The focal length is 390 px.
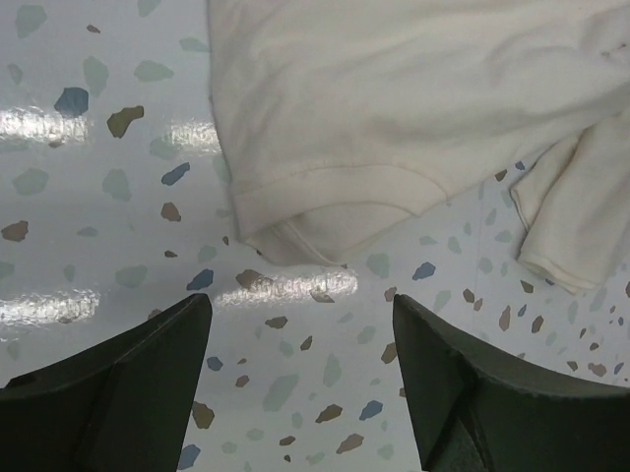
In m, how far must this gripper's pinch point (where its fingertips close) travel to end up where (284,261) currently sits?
0.078

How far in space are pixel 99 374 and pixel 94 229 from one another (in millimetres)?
132

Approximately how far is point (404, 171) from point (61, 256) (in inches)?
7.06

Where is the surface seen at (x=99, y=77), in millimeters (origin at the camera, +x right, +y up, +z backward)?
(-103, 75, -176)

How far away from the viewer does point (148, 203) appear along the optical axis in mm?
192

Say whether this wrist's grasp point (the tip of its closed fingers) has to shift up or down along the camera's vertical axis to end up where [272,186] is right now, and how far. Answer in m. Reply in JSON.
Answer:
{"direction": "up", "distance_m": 0.052}

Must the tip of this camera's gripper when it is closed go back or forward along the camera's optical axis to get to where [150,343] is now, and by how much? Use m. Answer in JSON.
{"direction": "back", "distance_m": 0.054}

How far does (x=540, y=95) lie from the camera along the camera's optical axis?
217 mm

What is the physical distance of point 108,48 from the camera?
0.578 ft

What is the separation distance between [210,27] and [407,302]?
16.6 cm

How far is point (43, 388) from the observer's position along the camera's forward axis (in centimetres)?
6.3

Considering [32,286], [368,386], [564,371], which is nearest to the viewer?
[32,286]

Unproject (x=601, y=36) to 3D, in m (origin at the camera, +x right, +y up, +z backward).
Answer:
(0.190, 0.137, -0.257)

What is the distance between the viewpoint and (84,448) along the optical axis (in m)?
0.068

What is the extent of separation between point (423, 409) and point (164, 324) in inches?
3.01

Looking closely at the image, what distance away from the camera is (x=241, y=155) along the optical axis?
203mm

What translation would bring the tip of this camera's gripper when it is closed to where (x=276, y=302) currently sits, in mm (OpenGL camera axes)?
(-18, -13, -78)

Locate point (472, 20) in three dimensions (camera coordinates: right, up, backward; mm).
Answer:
(92, 133, -230)

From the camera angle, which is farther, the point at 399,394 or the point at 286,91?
the point at 399,394

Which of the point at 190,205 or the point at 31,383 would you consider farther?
the point at 190,205

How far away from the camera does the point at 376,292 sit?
0.829 ft

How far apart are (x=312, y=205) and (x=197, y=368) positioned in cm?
9.9

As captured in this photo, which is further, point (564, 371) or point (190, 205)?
point (564, 371)

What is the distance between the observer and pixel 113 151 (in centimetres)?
18.3

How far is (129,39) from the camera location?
0.587 feet

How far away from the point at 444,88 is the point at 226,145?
0.387ft

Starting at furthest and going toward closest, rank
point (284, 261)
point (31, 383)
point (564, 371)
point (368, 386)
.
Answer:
point (564, 371) → point (368, 386) → point (284, 261) → point (31, 383)
